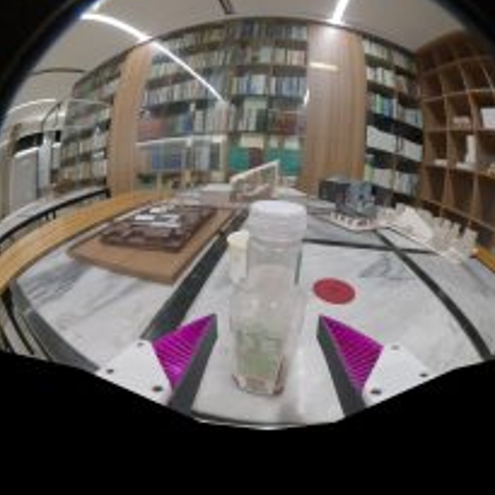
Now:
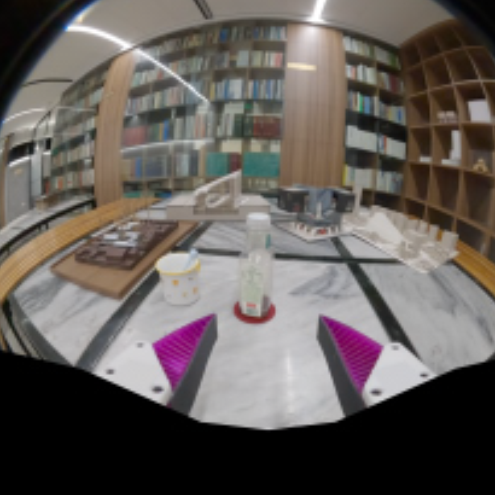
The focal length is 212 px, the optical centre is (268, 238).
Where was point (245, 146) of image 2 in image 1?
[266, 141]
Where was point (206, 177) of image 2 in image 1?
[227, 171]
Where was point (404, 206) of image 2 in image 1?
[420, 207]
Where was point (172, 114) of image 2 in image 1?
[192, 107]
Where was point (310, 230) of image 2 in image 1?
[351, 221]
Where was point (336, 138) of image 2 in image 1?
[357, 138]
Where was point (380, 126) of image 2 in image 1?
[395, 128]
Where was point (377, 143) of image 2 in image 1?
[396, 145]
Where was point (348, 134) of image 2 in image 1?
[368, 134]
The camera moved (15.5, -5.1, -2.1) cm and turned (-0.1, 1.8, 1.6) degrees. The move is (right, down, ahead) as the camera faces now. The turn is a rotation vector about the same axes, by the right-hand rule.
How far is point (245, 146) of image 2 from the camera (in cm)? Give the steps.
Same point in image 1: (266, 141)
Lens distortion: too large to triangulate
Depth ≈ 232.6 cm
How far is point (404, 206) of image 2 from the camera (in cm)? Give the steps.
Same point in image 1: (420, 207)
Lens distortion: too large to triangulate
Depth ≈ 240.7 cm
